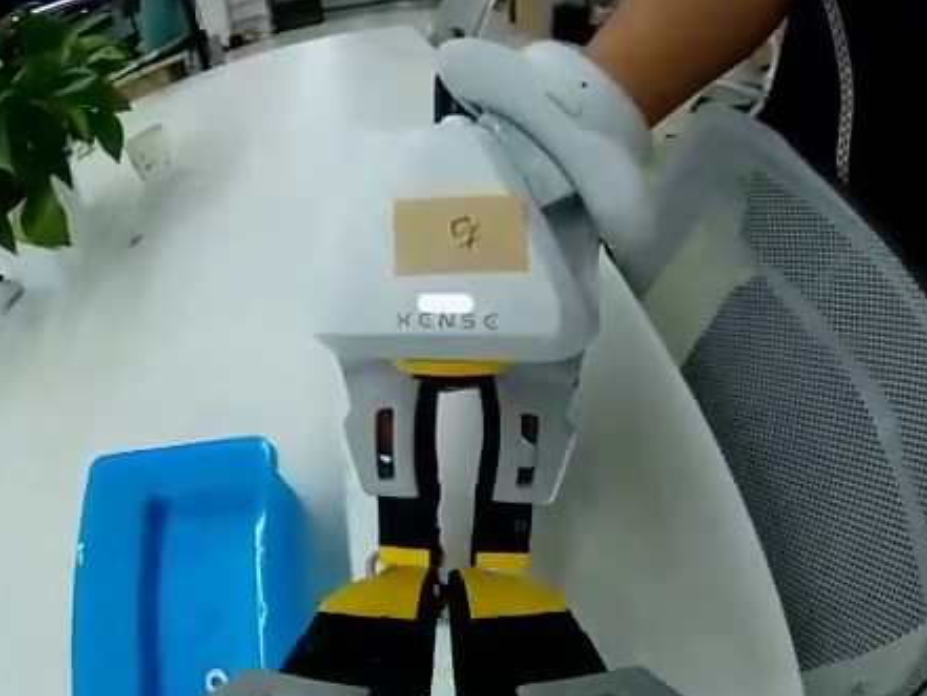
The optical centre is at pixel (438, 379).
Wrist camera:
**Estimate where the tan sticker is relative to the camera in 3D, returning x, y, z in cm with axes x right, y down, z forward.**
(0.1, -2.5, 8.1)

